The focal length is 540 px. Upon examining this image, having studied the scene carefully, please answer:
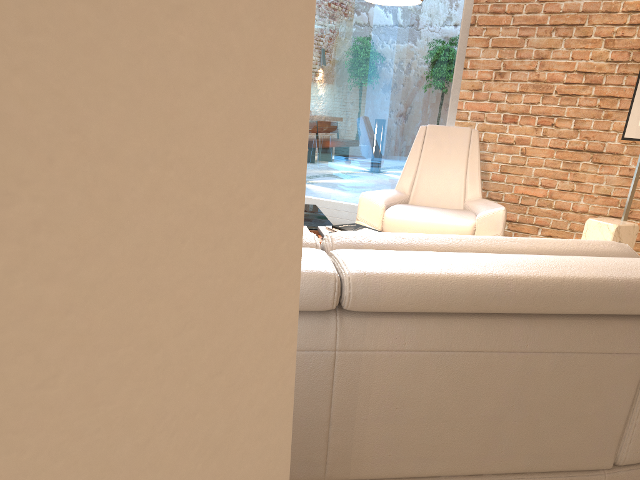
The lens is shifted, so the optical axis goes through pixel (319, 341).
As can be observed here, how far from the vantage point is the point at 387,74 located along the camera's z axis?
4713 mm

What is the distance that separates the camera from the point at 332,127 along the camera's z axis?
5128 mm

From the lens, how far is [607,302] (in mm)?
1237

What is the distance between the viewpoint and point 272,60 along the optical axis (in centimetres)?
56

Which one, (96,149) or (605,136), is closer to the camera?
(96,149)

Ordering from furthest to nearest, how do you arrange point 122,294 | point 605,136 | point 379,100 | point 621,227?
1. point 379,100
2. point 605,136
3. point 621,227
4. point 122,294

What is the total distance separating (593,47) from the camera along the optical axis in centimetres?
382

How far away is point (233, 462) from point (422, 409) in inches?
27.3

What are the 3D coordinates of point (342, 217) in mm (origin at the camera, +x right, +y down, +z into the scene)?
(215, -1202, 5291)

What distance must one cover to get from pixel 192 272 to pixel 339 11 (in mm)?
5091

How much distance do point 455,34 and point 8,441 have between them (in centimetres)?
485

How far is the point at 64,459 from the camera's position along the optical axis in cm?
46

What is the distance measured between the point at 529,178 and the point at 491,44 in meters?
1.04

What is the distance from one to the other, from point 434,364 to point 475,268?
23 centimetres

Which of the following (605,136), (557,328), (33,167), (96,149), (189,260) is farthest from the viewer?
(605,136)

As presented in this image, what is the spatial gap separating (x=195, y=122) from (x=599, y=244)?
4.41ft

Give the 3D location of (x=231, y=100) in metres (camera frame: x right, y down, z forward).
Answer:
(-0.08, -0.23, 0.52)

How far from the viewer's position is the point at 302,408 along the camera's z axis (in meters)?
1.24

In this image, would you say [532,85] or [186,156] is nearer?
[186,156]

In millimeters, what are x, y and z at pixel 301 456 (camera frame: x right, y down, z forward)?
(-44, 272, 1291)

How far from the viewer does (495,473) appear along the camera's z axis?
141 centimetres

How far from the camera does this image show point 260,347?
677 mm

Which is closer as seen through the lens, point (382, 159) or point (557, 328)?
point (557, 328)
